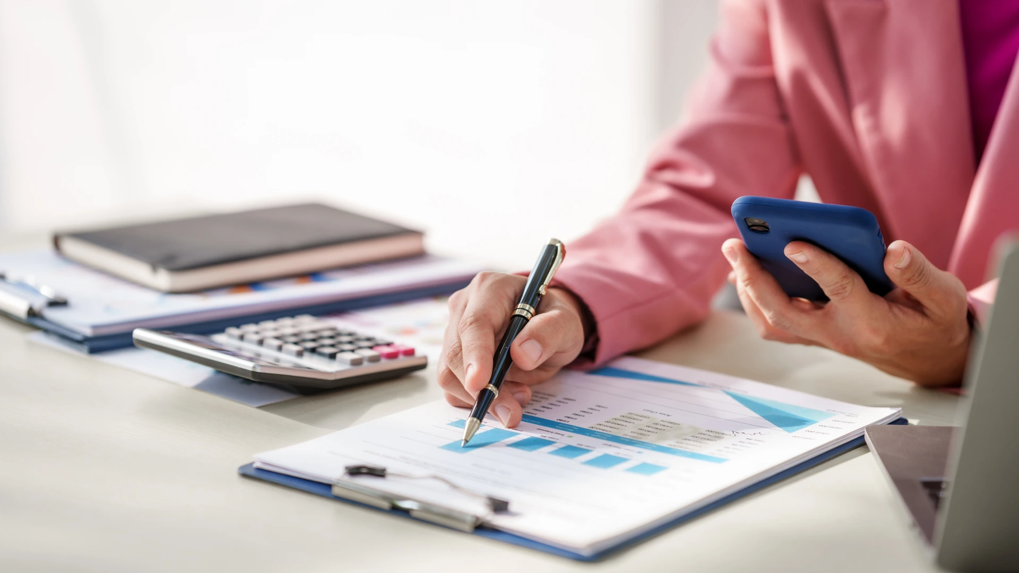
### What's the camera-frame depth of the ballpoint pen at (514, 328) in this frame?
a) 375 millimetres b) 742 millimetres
b

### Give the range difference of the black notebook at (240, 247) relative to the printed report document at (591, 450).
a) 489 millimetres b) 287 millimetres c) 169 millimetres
b

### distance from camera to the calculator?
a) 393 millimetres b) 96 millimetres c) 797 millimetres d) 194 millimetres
c

